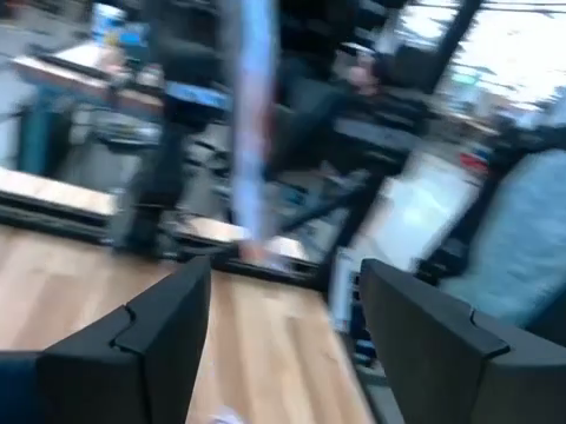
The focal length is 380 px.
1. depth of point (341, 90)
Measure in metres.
0.237
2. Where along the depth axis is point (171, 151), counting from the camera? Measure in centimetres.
59.3
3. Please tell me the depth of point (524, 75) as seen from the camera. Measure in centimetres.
436.9
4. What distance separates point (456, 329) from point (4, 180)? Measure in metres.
0.830
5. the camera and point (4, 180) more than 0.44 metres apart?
yes
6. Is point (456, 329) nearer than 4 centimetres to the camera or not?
no
